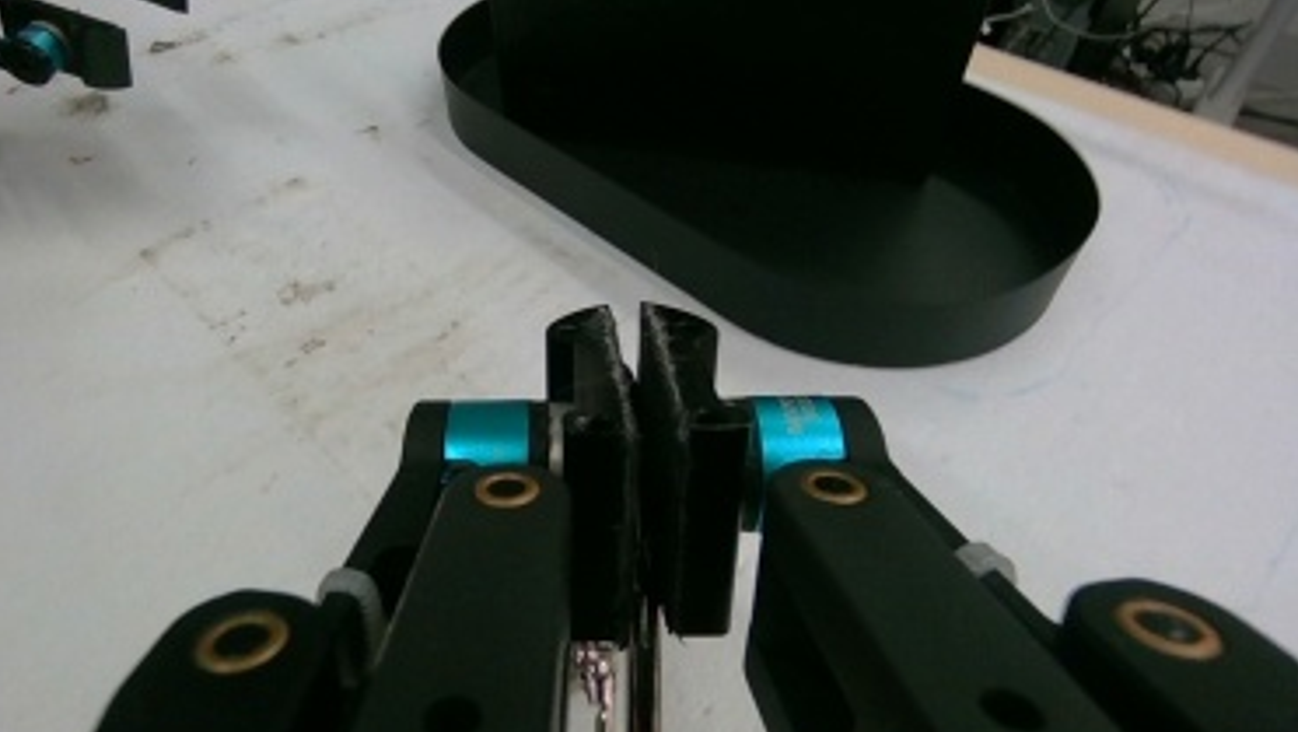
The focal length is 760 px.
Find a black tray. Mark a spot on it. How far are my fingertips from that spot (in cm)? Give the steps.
Where the fingertips would meet: pixel (623, 456), depth ≈ 11.2 cm
Black tray: pixel (886, 271), depth ≈ 28.4 cm
Forward = object depth - fingertip depth = 28.4 - 11.2 = 17.2 cm
Right of the fingertips ≈ 11.2 cm
Down from the fingertips ≈ -5.9 cm
Total distance = sqrt(forward^2 + right^2 + down^2) = sqrt(17.2^2 + 11.2^2 + (-5.9)^2) = 21.4 cm
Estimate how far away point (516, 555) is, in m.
0.065
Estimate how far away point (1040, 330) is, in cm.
26.3
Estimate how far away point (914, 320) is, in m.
0.236
